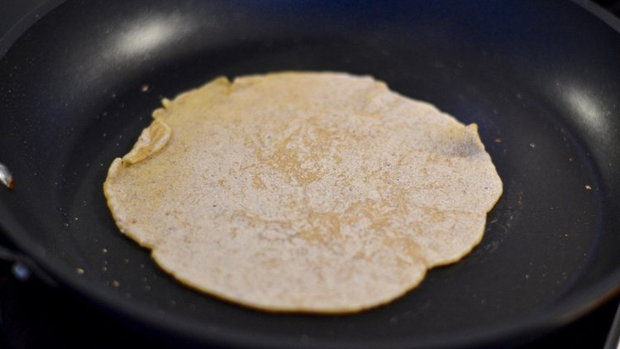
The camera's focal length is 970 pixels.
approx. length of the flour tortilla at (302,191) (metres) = 0.170
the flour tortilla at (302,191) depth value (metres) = 0.413
